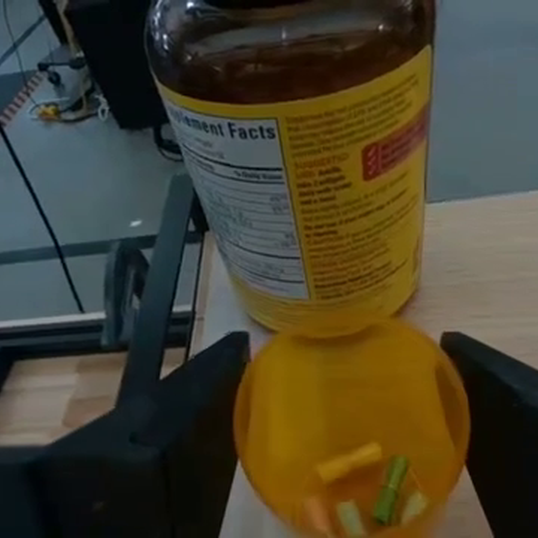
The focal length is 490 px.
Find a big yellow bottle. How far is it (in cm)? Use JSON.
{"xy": [293, 76], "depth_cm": 10.2}
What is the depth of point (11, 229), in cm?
203.5
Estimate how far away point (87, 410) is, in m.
0.344
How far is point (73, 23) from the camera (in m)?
2.032
